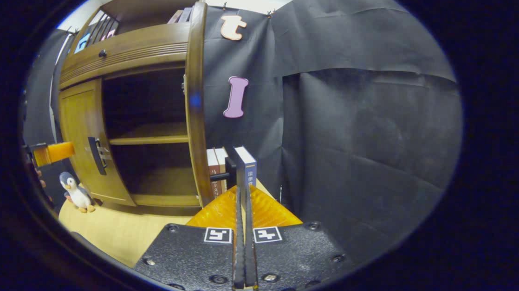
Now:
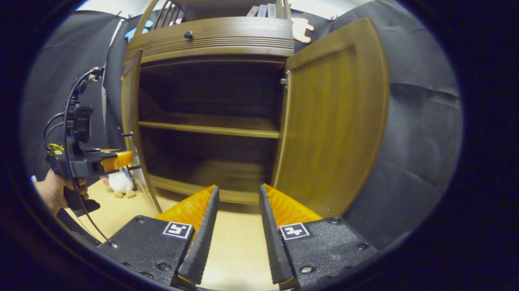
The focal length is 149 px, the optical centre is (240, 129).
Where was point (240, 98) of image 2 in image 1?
[162, 104]
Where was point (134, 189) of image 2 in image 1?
[92, 204]
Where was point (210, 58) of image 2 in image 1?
[120, 73]
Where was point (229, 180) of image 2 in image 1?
[165, 185]
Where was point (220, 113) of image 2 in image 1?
[146, 121]
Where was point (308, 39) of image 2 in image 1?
[239, 36]
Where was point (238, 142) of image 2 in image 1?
[169, 147]
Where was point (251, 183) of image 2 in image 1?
[186, 187]
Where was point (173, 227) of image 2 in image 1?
on the gripper
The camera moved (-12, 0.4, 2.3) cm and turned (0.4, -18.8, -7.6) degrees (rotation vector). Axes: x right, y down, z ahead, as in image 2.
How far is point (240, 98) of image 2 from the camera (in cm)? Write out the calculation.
Match in image 1: (162, 104)
Lens distortion: too large to triangulate
Estimated depth ≈ 64.9 cm
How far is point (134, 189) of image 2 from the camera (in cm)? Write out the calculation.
Match in image 1: (92, 204)
Lens distortion: too large to triangulate
Estimated depth ≈ 55.3 cm
